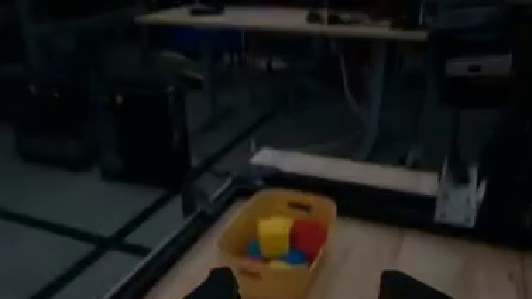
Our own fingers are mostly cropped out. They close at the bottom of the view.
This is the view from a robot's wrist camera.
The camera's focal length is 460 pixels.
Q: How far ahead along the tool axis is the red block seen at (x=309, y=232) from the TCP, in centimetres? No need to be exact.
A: 41 centimetres
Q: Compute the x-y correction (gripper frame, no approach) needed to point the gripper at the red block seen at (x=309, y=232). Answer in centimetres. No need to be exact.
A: 3 centimetres to the right, 15 centimetres down
